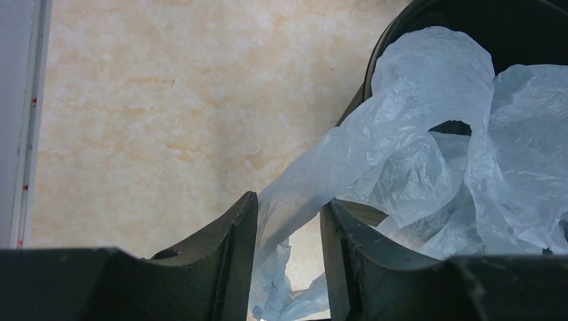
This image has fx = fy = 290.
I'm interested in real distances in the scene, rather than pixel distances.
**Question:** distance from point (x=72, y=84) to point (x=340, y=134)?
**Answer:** 481 mm

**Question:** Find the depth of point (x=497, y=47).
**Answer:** 273 mm

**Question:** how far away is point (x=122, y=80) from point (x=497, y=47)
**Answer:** 494 mm

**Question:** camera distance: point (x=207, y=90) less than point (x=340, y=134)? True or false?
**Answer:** False

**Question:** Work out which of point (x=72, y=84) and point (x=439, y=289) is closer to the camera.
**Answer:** Point (x=439, y=289)

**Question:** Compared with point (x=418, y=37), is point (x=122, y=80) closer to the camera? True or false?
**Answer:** False

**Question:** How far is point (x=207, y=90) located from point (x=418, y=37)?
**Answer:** 352 mm

